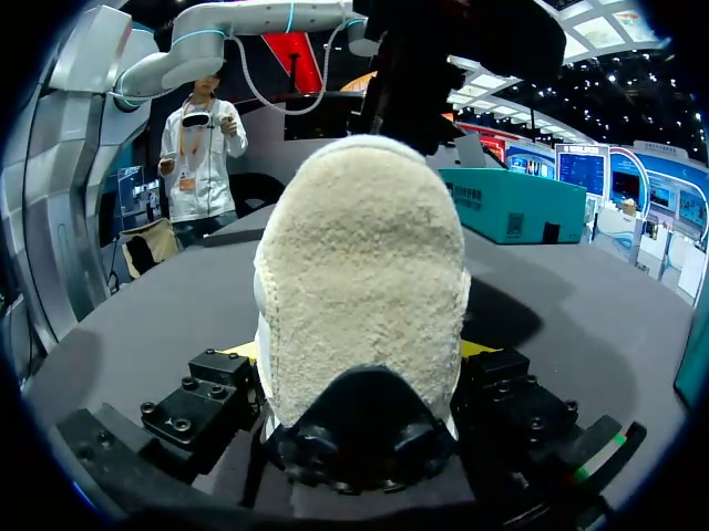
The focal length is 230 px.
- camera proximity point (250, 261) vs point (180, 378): point (180, 378)
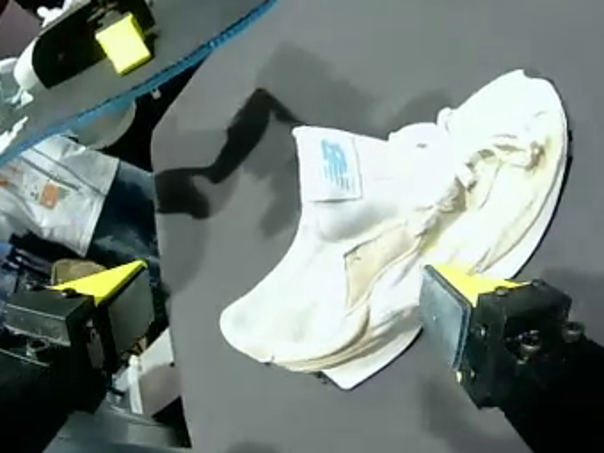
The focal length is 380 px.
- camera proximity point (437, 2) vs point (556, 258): point (556, 258)
